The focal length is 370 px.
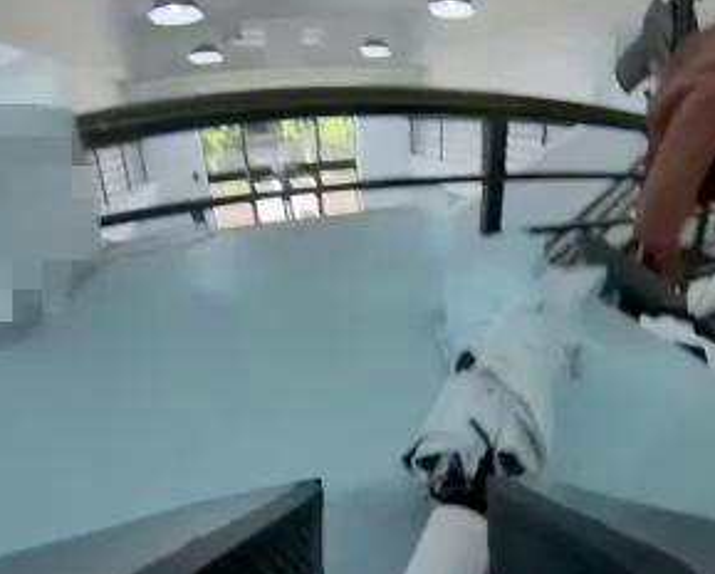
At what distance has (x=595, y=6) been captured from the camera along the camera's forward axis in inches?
133.88

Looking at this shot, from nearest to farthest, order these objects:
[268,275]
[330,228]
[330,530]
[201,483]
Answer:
[330,530], [201,483], [268,275], [330,228]

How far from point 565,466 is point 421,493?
0.306 ft

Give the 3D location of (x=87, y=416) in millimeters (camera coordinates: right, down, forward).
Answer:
(-211, 98, 255)

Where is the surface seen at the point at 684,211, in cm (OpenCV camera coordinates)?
(14.7, -3.6, 13.1)

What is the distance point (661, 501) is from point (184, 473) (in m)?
0.291

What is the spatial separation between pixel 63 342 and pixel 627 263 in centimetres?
80.5

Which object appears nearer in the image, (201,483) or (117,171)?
(201,483)

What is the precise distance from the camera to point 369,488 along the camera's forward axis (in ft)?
0.652

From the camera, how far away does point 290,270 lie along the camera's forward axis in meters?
0.499

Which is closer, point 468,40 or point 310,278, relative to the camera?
point 310,278

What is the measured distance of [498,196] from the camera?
41.53 inches

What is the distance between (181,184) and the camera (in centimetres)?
625.0

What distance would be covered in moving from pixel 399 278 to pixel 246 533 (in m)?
0.409

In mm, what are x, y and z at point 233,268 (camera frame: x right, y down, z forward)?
(-173, -26, 518)

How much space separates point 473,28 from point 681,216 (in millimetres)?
6374

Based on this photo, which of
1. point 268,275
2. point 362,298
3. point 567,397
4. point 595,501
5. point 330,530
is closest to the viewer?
point 595,501

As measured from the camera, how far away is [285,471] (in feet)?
0.699

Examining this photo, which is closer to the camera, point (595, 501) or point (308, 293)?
point (595, 501)

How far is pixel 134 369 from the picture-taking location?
0.310 m

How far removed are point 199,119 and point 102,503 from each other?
30.63 inches

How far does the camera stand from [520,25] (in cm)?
431.1

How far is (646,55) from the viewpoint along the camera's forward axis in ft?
2.344
